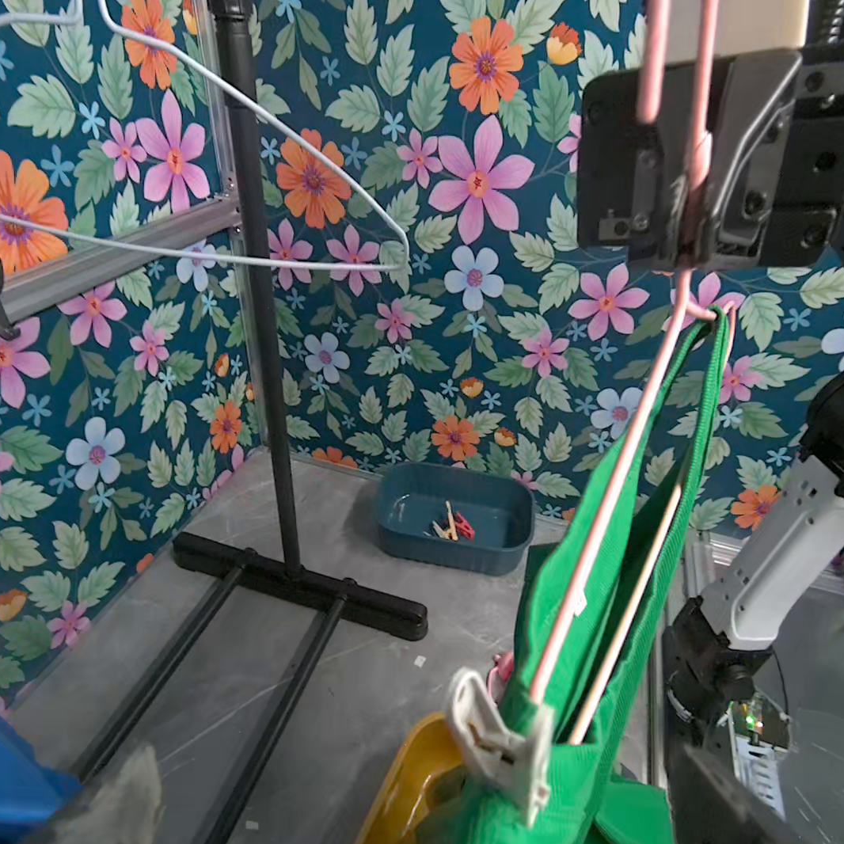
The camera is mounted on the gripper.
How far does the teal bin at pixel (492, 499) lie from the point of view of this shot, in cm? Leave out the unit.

91.6

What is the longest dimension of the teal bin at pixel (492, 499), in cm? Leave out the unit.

26.0

